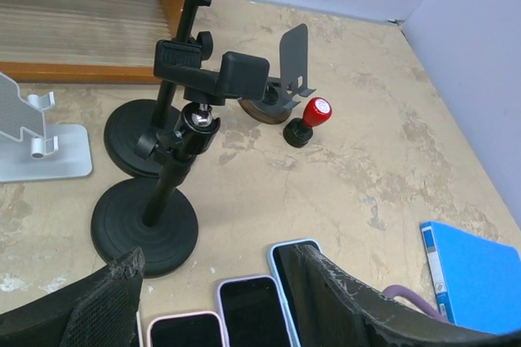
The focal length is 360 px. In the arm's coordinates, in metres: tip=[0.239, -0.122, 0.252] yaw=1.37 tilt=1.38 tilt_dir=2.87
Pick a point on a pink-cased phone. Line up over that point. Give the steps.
Pink-cased phone: at (207, 311)
Spot straight below the gripper: (137, 340)
Error right in the picture ≈ 0.064 m
Error up in the picture ≈ 0.029 m
Picture right, in the arm's axes = (cos(yaw), sin(yaw)) = (cos(1.37), sin(1.37)) = (0.199, 0.980)
Picture up, in the arm's axes = (-sin(yaw), cos(yaw)) = (-0.980, 0.199)
Move = error right × picture right + error up × picture up = 0.064 × (0.199, 0.980) + 0.029 × (-0.980, 0.199) = (-0.016, 0.068) m
New position = tip + move = (0.239, -0.122) + (-0.016, 0.068) = (0.223, -0.054) m
Distance to move = √((-0.016)² + 0.068²) = 0.070 m
Lined up before moving (within 0.02 m)? 0.070 ≥ 0.02, so no
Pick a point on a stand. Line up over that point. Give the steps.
Stand: at (142, 115)
Spot straight below the gripper: (137, 340)
Error right in the picture ≈ -0.034 m
Error up in the picture ≈ 0.249 m
Picture right, in the arm's axes = (cos(yaw), sin(yaw)) = (cos(1.37), sin(1.37)) = (0.199, 0.980)
Picture up, in the arm's axes = (-sin(yaw), cos(yaw)) = (-0.980, 0.199)
Move = error right × picture right + error up × picture up = -0.034 × (0.199, 0.980) + 0.249 × (-0.980, 0.199) = (-0.251, 0.016) m
New position = tip + move = (0.239, -0.122) + (-0.251, 0.016) = (-0.012, -0.106) m
Distance to move = √((-0.251)² + 0.016²) = 0.252 m
Lined up before moving (within 0.02 m)? 0.252 ≥ 0.02, so no
